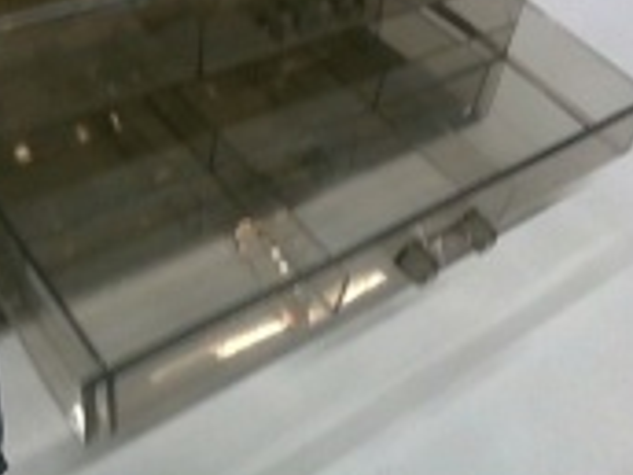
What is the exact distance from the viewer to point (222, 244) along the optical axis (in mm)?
292

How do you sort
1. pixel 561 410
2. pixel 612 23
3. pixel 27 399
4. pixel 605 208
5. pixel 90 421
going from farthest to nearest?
pixel 612 23 > pixel 605 208 > pixel 561 410 > pixel 27 399 > pixel 90 421

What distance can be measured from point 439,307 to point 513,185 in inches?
2.22

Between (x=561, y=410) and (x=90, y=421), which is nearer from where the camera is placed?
(x=90, y=421)

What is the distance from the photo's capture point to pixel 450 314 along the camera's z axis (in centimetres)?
28.5

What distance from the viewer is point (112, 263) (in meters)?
0.28

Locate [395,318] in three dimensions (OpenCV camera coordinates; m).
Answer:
(0.028, 0.029, 0.280)

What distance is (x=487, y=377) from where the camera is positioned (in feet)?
0.88

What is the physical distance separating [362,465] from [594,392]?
3.44 inches

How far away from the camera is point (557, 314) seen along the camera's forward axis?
0.29 meters

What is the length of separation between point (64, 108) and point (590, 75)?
0.19m

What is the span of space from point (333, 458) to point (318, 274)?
0.07 meters

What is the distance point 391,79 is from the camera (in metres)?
0.30

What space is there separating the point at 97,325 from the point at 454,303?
125mm

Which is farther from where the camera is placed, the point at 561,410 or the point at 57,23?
the point at 561,410

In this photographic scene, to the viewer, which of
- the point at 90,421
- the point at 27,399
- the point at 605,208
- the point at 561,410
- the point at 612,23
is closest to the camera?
the point at 90,421

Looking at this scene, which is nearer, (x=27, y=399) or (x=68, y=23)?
(x=68, y=23)

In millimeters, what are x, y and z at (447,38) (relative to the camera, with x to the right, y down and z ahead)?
(49, -75, 305)

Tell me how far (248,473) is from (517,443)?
0.09 metres

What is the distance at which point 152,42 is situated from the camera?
0.717ft

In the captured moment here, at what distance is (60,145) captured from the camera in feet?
0.74

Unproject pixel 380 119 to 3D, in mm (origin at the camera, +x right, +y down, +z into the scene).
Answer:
(25, -45, 311)

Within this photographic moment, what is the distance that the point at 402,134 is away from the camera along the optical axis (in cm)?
32.9
